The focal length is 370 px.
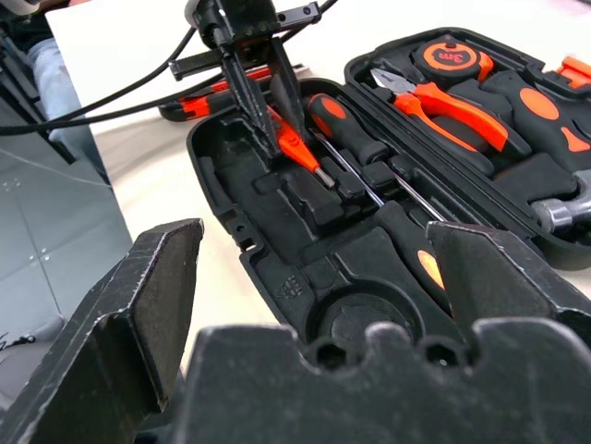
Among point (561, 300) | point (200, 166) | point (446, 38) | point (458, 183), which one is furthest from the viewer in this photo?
point (446, 38)

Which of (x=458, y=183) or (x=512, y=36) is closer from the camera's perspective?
(x=458, y=183)

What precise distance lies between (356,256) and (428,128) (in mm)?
120

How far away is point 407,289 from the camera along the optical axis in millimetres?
194

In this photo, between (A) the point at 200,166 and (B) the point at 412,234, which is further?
(A) the point at 200,166

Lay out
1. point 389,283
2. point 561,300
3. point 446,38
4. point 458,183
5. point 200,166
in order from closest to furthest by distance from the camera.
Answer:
point 561,300 → point 389,283 → point 458,183 → point 200,166 → point 446,38

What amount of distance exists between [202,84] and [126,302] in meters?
0.319

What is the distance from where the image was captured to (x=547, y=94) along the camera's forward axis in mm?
278

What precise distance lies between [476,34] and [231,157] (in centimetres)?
24.5

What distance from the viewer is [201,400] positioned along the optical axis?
4.2cm

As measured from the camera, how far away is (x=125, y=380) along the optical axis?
6.0cm

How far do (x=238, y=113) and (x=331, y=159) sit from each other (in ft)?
0.291

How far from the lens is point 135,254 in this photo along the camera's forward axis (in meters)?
0.070

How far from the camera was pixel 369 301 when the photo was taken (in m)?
0.197

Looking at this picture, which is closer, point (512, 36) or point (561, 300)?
point (561, 300)

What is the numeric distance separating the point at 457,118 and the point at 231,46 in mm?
173

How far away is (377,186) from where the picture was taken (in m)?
0.242

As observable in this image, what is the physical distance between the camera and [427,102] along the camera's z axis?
287 millimetres

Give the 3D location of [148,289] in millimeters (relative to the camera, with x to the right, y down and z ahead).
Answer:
(-25, 13, 64)

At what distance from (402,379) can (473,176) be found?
21.7 centimetres

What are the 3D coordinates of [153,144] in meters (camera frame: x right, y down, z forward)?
(-0.121, -0.065, 0.323)

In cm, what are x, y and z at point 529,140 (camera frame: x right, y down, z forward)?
(16.3, -5.3, 25.2)

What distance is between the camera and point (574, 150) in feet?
0.777
